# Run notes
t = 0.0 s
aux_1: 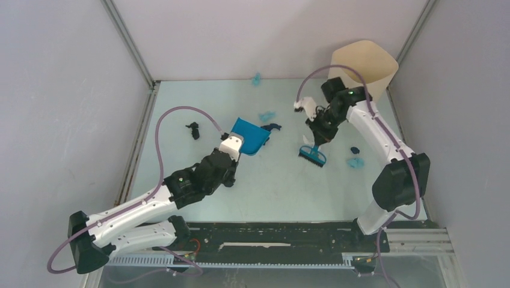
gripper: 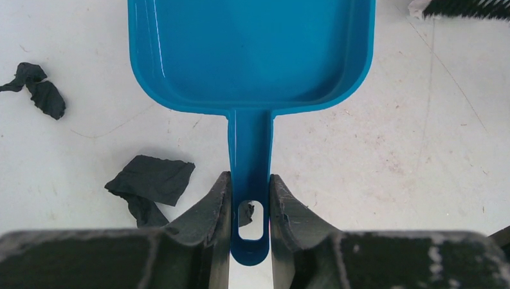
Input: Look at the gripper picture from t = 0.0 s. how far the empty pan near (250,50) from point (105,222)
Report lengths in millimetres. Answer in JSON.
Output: {"answer_mm": 287}
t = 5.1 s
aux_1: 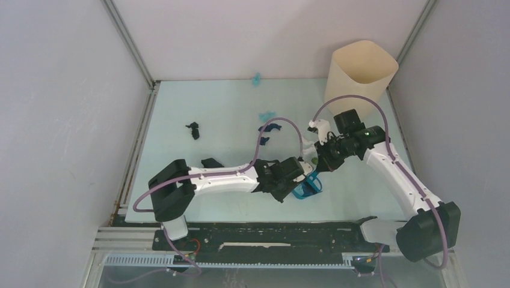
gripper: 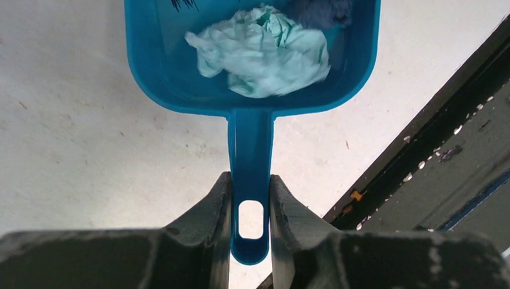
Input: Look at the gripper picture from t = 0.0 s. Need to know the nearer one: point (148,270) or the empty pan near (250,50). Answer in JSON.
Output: {"answer": "point (148,270)"}
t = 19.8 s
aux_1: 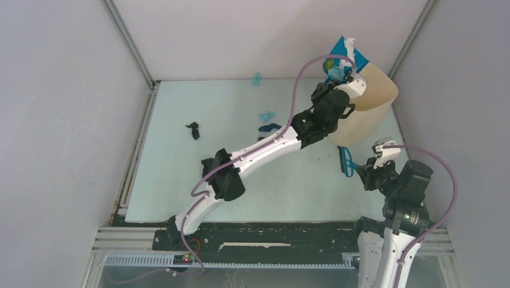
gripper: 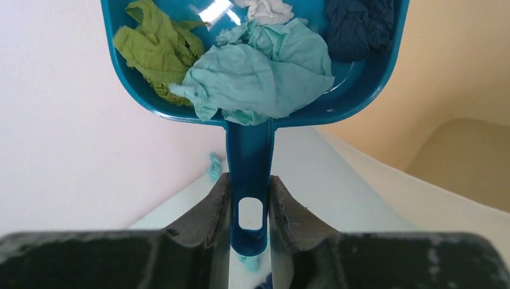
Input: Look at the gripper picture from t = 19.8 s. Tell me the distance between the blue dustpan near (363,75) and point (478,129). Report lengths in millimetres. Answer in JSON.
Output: {"answer_mm": 341}
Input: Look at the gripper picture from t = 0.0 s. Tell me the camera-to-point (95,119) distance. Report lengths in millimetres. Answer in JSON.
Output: {"answer_mm": 350}
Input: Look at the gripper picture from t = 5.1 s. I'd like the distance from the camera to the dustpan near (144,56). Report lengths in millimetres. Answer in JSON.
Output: {"answer_mm": 130}
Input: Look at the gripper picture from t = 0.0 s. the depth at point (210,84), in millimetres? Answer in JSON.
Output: {"answer_mm": 147}
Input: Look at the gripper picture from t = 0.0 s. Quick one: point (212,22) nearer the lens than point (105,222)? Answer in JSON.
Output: {"answer": true}
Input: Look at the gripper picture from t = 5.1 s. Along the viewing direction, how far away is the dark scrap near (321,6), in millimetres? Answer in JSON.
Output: {"answer_mm": 128}
